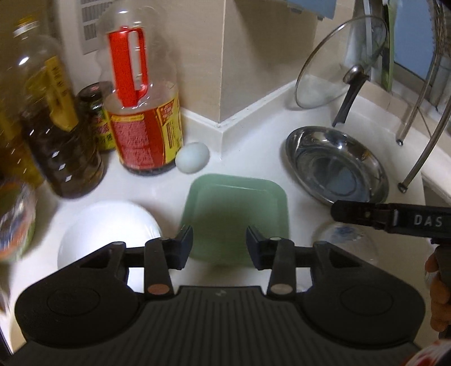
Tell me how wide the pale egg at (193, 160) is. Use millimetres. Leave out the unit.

58

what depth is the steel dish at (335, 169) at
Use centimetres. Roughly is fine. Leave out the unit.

35

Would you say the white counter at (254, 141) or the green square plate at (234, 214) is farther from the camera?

white counter

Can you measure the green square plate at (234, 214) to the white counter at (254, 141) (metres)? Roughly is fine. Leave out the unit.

0.17

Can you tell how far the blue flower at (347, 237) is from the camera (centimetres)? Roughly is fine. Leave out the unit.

25

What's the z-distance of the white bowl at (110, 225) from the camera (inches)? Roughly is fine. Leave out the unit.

8

